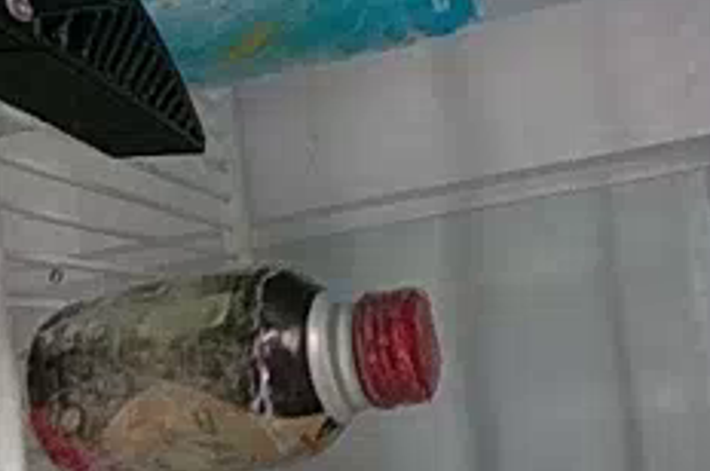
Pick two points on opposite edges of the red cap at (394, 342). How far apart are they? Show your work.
Actual size ≈ 3.3 cm
Opposite edges: (388, 295), (404, 404)
Apparent size = √((404 - 388)² + (404 - 295)²) = 110 px
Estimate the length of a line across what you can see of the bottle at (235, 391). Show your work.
Actual size ≈ 6.2 cm
Opposite edges: (218, 276), (248, 469)
Apparent size = √((248 - 218)² + (469 - 276)²) = 195 px
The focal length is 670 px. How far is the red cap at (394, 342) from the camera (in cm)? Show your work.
Distance = focal length × actual size / apparent size = 670 × 3.3 / 110 = 20.1 cm
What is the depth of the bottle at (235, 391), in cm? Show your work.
Distance = focal length × actual size / apparent size = 670 × 6.2 / 195 = 21.3 cm
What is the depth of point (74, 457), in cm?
21.0
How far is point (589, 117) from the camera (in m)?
0.35
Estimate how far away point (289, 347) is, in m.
0.19
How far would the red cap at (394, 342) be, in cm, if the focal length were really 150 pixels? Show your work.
Distance = focal length × actual size / apparent size = 150 × 3.3 / 110 = 4.5 cm
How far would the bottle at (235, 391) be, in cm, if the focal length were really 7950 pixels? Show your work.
Distance = focal length × actual size / apparent size = 7950 × 6.2 / 195 = 252.8 cm
